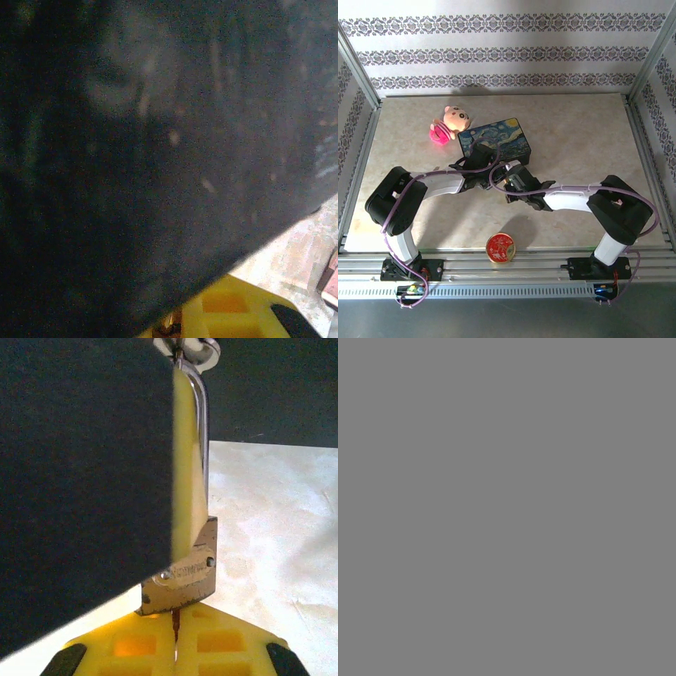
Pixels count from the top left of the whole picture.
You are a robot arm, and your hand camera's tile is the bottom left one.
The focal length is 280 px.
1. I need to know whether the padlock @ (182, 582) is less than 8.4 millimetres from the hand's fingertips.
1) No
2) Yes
1) No
